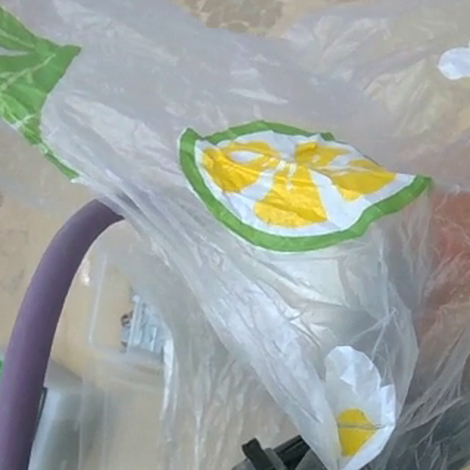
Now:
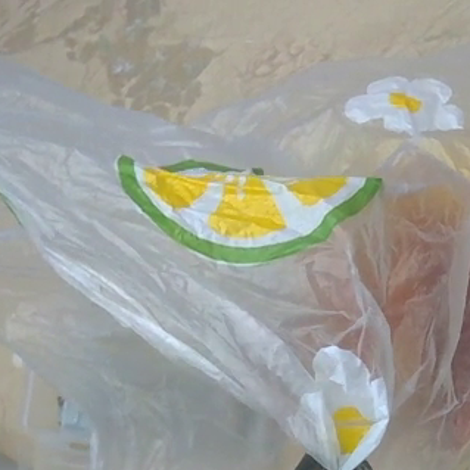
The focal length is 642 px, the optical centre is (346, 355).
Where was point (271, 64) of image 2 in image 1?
out of view
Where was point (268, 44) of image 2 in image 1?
out of view
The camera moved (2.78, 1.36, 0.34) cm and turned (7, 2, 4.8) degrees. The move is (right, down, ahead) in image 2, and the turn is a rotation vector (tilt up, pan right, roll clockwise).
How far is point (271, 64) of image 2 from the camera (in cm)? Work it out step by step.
Same point in image 1: out of view, so can't triangulate
Estimated depth ≈ 44.3 cm
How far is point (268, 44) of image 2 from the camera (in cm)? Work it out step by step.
Same point in image 1: out of view, so can't triangulate
Estimated depth ≈ 44.6 cm
